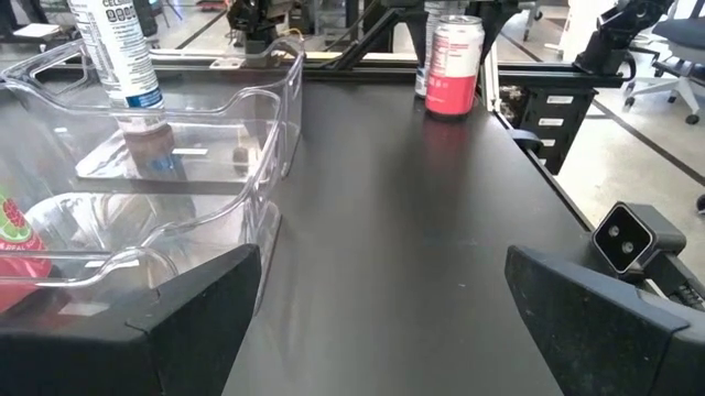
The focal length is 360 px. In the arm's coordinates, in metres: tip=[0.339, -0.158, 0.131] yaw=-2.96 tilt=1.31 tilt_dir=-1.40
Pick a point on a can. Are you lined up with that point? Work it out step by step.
Can: at (458, 34)
Spot straight below the gripper: below the image
Gap right in the image ≈ 0.120 m
Gap up in the image ≈ 0.405 m
Image right, in the arm's axes = (cos(yaw), sin(yaw)) = (cos(-2.96), sin(-2.96)) = (-0.984, -0.181)
Image up, in the arm's axes = (-sin(yaw), cos(yaw)) = (0.181, -0.984)
Move = gap right × image right + gap up × image up = 0.120 × (-0.984, -0.181) + 0.405 × (0.181, -0.984) = (-0.045, -0.420) m
Target = tip + move = (0.339, -0.158) + (-0.045, -0.420) = (0.294, -0.578) m
Distance to move = √((-0.045)² + (-0.420)²) = 0.422 m
Lined up (within 0.02 m)? 0.422 ≥ 0.02, so no
